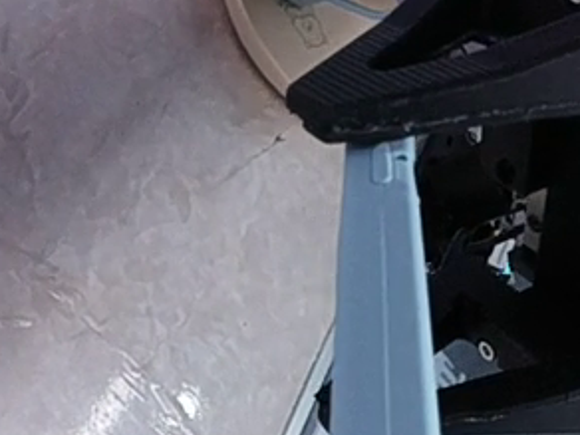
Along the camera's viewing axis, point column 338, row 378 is 7.9 centimeters out.
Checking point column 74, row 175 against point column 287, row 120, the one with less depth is point column 74, row 175.
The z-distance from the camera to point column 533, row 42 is 11.6 centimeters.
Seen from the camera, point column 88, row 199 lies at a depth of 32.8 centimeters.
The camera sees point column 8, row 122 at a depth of 30.9 centimeters.
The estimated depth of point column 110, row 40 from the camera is 36.9 centimeters.
